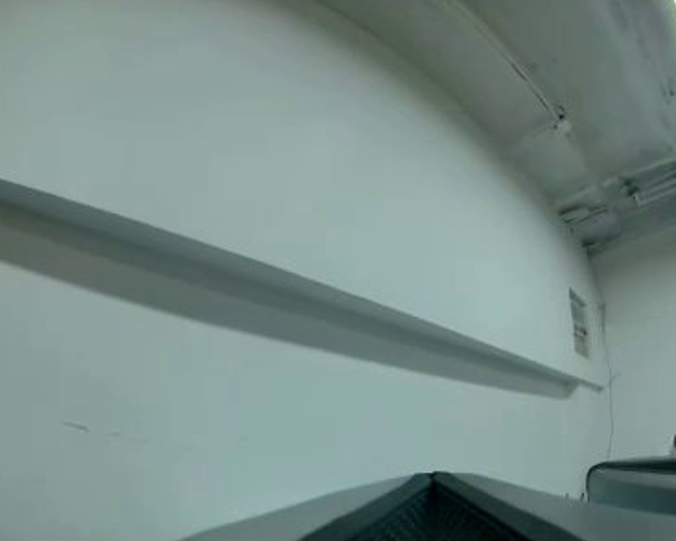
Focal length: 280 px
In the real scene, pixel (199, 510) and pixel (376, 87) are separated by 178.2 cm, point to point.
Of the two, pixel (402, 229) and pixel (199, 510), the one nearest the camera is pixel (199, 510).
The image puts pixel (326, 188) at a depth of 96.4 cm.
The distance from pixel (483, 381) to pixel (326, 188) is 112.9 cm.
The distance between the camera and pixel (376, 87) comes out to 132.5 cm.
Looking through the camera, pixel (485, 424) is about 106.4 cm away.
